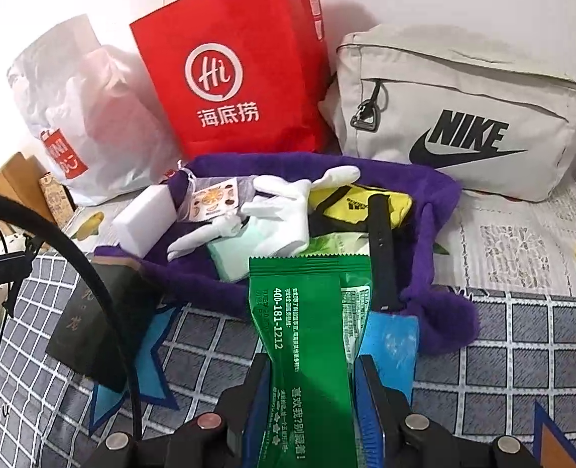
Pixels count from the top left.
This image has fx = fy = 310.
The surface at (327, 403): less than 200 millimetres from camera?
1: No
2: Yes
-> 2
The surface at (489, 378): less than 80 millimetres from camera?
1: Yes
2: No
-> 2
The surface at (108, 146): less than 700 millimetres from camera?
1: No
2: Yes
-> 2
